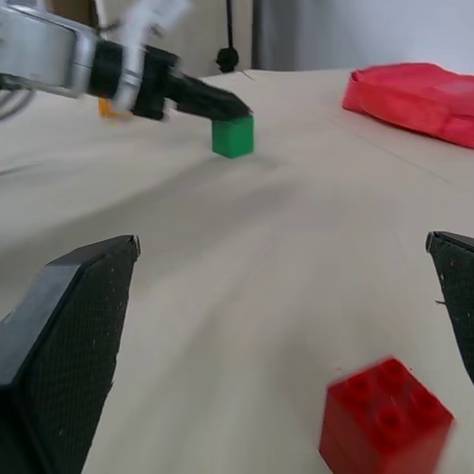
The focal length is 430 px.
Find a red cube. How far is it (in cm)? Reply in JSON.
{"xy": [386, 419], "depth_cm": 13.5}
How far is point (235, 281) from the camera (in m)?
0.250
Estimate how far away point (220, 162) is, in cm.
40.9
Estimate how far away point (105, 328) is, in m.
0.081
